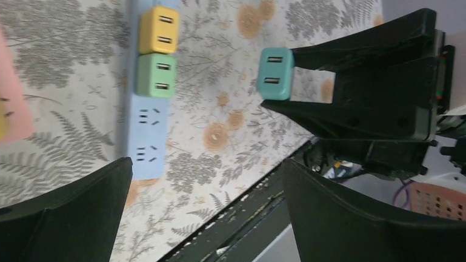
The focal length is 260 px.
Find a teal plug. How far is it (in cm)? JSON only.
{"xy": [277, 60], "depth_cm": 21.6}
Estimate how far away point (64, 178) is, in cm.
27.5
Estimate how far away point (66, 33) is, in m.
0.257
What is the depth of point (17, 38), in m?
0.237
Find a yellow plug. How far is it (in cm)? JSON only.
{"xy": [160, 19], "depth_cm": 23.3}
